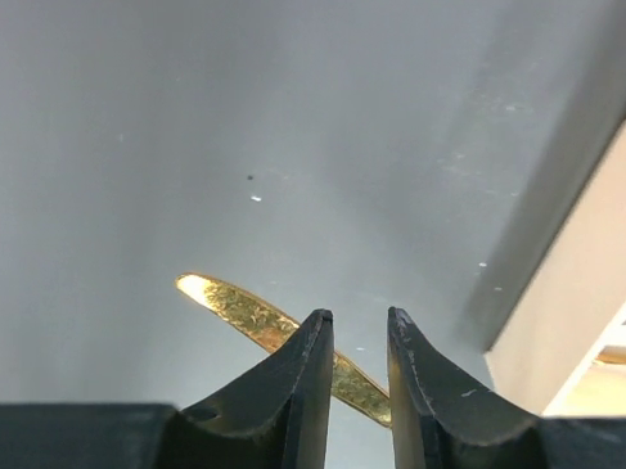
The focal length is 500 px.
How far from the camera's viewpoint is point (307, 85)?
0.751 ft

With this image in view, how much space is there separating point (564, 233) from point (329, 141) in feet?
0.438

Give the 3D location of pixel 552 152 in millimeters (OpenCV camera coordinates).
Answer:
(118, -41, 241)

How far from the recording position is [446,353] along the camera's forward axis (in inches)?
12.36

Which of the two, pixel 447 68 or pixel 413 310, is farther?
pixel 413 310

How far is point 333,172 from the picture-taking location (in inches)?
9.88

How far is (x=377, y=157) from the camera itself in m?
0.246

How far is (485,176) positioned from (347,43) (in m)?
0.094

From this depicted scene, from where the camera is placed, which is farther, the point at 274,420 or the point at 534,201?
the point at 534,201

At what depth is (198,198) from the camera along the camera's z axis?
261mm

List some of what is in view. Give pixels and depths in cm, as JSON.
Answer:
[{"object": "tray", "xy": [580, 267], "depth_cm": 23.4}]

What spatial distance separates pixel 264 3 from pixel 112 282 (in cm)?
17.2

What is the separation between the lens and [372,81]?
227 millimetres

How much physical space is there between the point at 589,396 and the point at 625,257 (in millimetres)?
141

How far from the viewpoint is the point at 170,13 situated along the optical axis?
21.6 centimetres

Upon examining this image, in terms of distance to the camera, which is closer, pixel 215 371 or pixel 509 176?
pixel 509 176

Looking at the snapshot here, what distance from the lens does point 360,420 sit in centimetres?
34.9

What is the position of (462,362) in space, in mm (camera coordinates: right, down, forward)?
(97, 84, 318)
